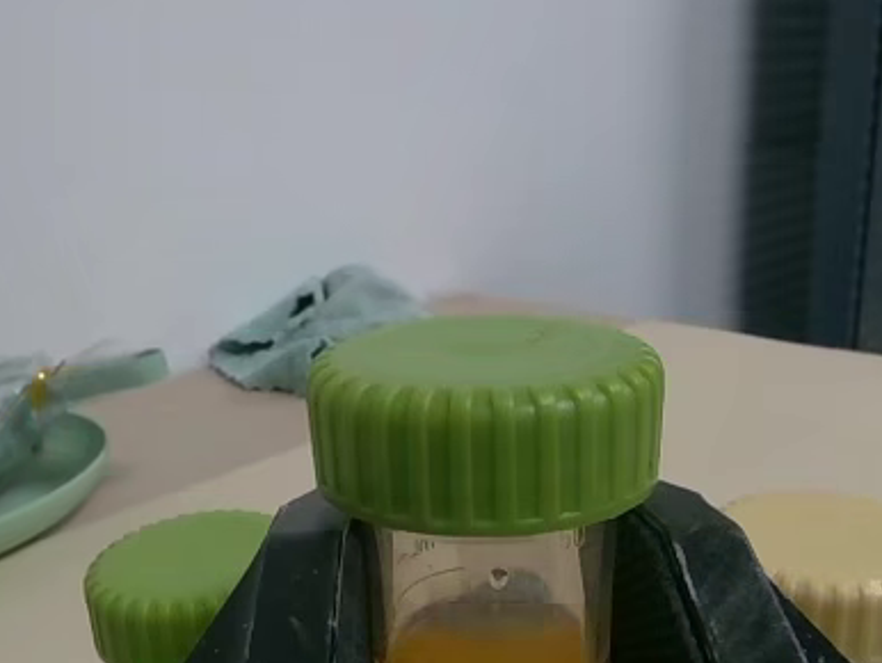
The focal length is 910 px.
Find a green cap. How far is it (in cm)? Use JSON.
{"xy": [455, 426], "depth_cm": 6.8}
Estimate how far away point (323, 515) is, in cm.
8.2
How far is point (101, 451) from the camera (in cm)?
45.6
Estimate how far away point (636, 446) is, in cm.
7.3
